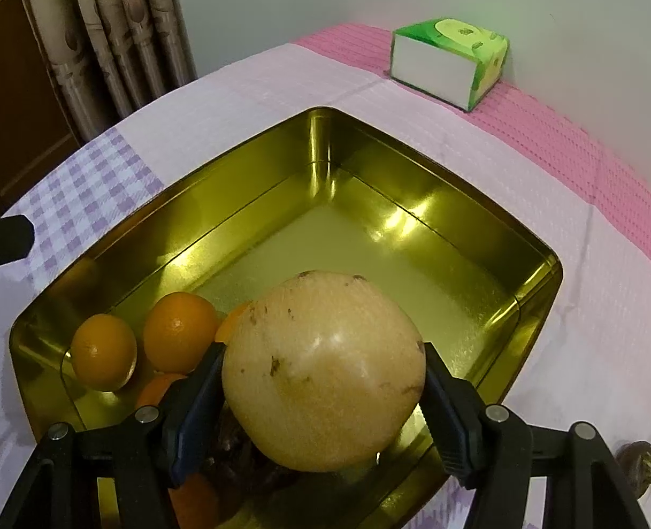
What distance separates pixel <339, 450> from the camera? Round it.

Roughly 3 in from the viewpoint.

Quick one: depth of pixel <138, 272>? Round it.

7 in from the camera.

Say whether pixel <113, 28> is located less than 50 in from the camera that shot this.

yes

